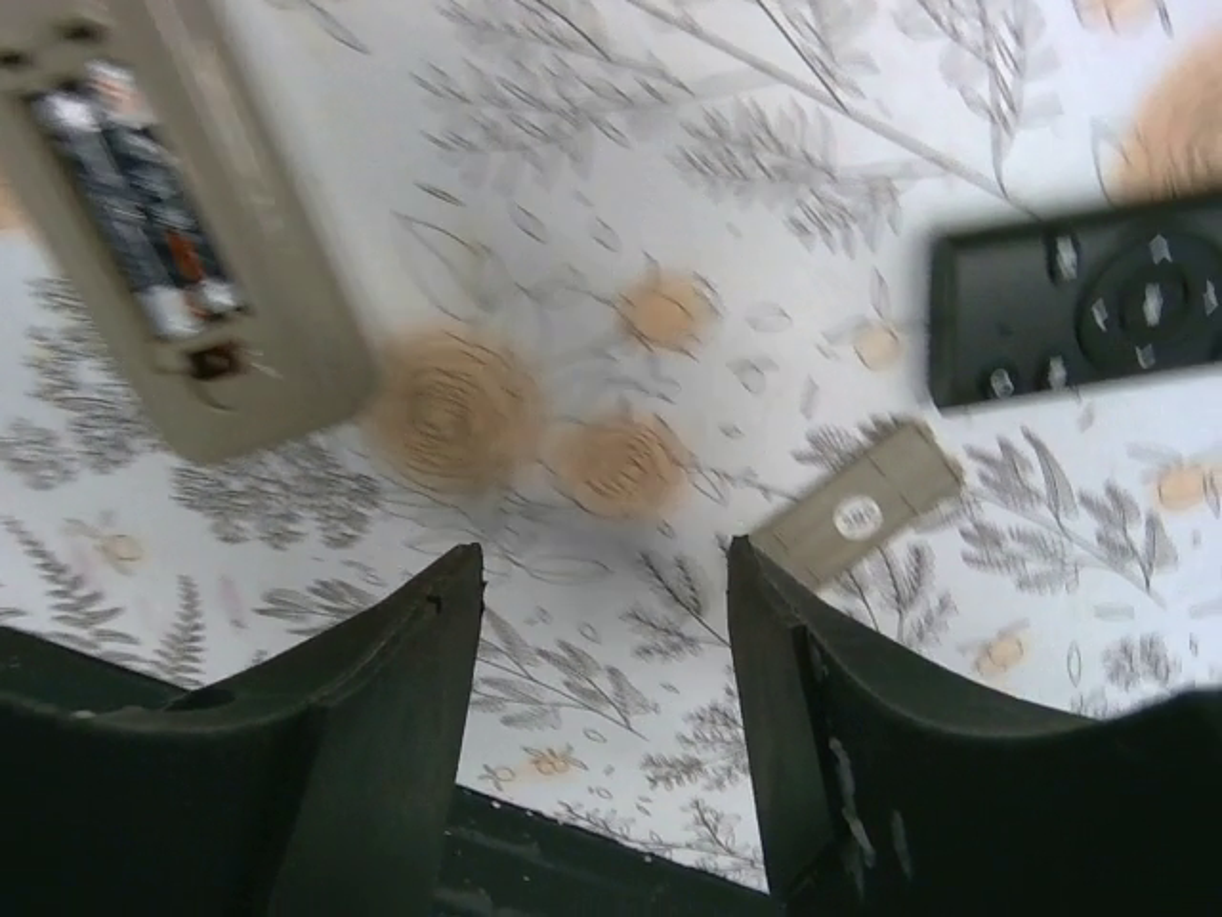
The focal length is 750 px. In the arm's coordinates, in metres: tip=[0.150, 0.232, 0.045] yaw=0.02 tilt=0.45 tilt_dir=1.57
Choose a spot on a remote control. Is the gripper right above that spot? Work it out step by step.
Remote control: pixel (1075, 300)
Going straight down, the gripper lands at: (605, 488)
Offset right in the image: about 0.094 m
Offset up in the image: about 0.047 m
Image right, in the arm's axes = (cos(yaw), sin(yaw)) = (cos(0.02), sin(0.02)) = (1.000, 0.020)
Image up, in the arm's axes = (-sin(yaw), cos(yaw)) = (-0.020, 1.000)
Move = offset right * image right + offset up * image up = 0.094 * (1.000, 0.020) + 0.047 * (-0.020, 1.000) = (0.093, 0.049) m
Target = tip + move = (0.150, 0.232) + (0.093, 0.049) = (0.243, 0.281) m
Length of the move = sqrt(0.093^2 + 0.049^2) = 0.105 m
Lined up (within 0.02 m)? 0.105 >= 0.02, so no
